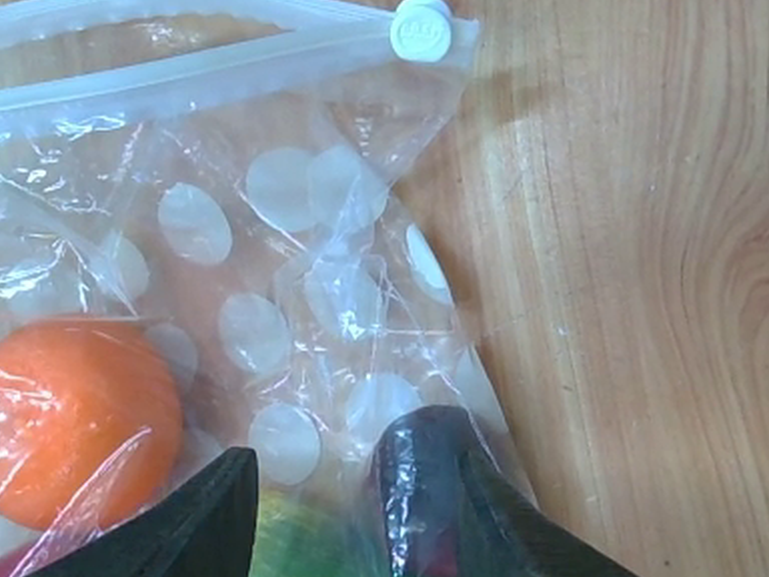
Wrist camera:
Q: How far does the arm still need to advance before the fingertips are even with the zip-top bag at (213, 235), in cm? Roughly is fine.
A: 14 centimeters
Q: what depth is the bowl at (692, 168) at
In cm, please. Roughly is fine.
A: Bowl not found
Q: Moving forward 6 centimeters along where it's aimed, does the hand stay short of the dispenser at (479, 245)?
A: No dispenser in view
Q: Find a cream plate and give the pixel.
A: Not found
